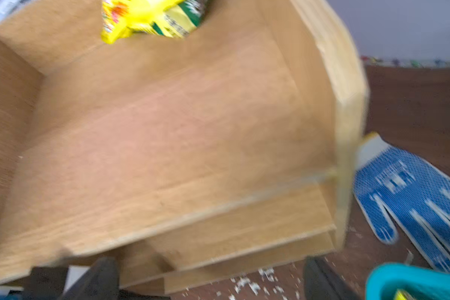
Input: If this photo were rotated 90 degrees clockwise, would the blue dotted glove at 403,189 end up nearer the top or bottom?
1: bottom
2: top
Output: 1
Input: If each half of the frame held a separate inventory, which half's inventory, right or left, would contain the blue dotted glove at 403,189?
1: left
2: right
Output: 2
